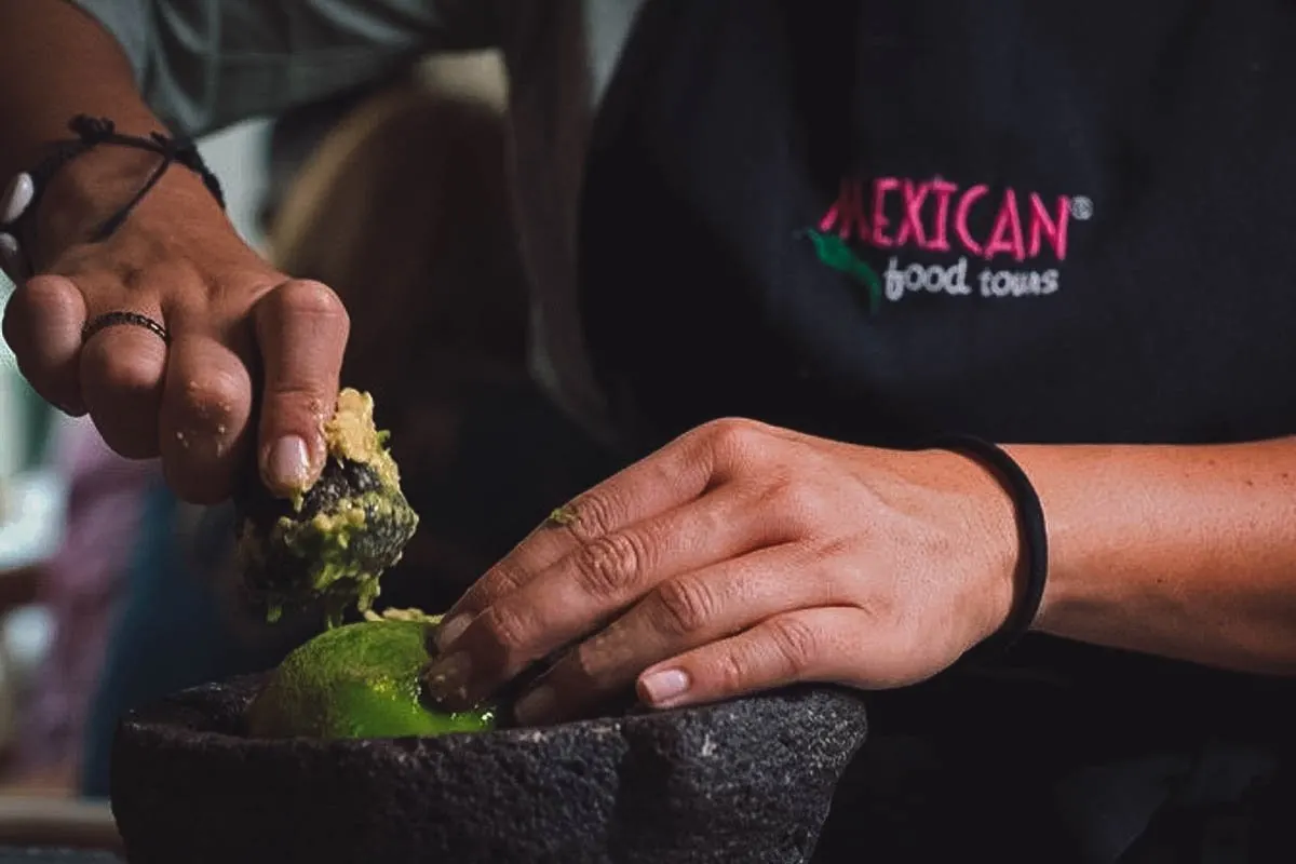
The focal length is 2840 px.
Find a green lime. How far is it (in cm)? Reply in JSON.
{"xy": [356, 687], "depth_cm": 65.8}
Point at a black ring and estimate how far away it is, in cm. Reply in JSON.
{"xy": [122, 320], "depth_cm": 73.8}
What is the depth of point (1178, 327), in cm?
85.8
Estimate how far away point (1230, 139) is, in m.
0.86
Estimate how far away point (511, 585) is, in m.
0.68
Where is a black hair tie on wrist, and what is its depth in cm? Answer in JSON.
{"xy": [1026, 534], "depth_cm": 72.8}
